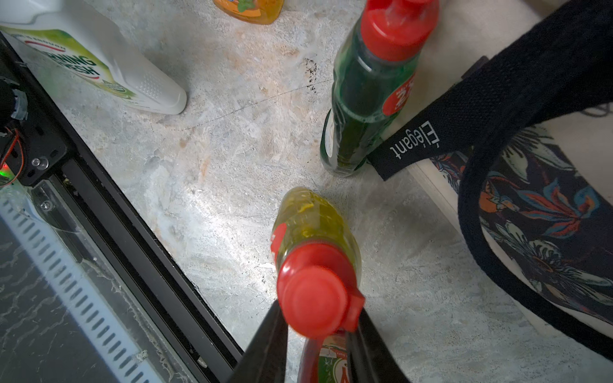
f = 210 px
Distance to the spot at column 362, row 235 exceeds distance to the spot at column 511, row 187 by how much in mm?
That's about 99 millimeters.
Distance to the spot at column 71, row 256 exceeds distance to the spot at column 468, row 116 by how much in mm?
That's about 123 millimeters.
Distance to the spot at column 178, row 51 exceeds distance to the spot at column 564, row 219 by how much in mm?
That's about 138 millimeters.
Please determine how far apart the spot at column 468, row 116 and the spot at column 564, row 219 are. (in mm)
That's roughly 99 millimeters.
Tell me how far into the scene the spot at column 423, row 265 sits, measured from the camera. (in mm)
That's 266 millimeters.
